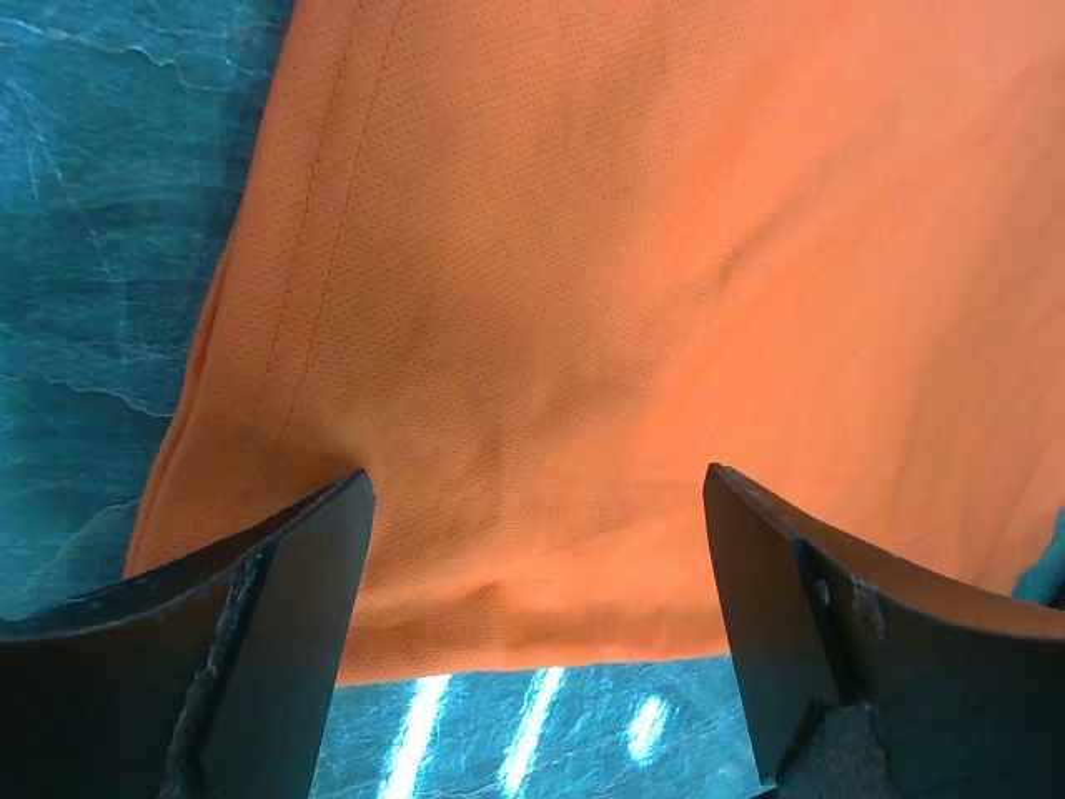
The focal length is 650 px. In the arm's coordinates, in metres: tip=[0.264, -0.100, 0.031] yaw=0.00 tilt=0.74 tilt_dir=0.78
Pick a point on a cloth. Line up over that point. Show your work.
Cloth: pixel (559, 257)
Spot straight below the gripper: (487, 446)
Gap right in the picture ≈ 0.020 m
Gap up in the picture ≈ 0.046 m
Picture right, in the arm's axes = (cos(yaw), sin(yaw)) = (cos(0.00), sin(0.00)) = (1.000, 0.000)
Picture up, in the arm's axes = (-sin(yaw), cos(yaw)) = (0.000, 1.000)
Move = gap right * picture right + gap up * picture up = 0.020 * (1.000, 0.000) + 0.046 * (0.000, 1.000) = (0.020, 0.046) m
New position = tip + move = (0.264, -0.100) + (0.020, 0.046) = (0.284, -0.054) m
Length of the move = sqrt(0.020^2 + 0.046^2) = 0.050 m
Lined up to begin with (within 0.02 m)? 0.050 >= 0.02, so no
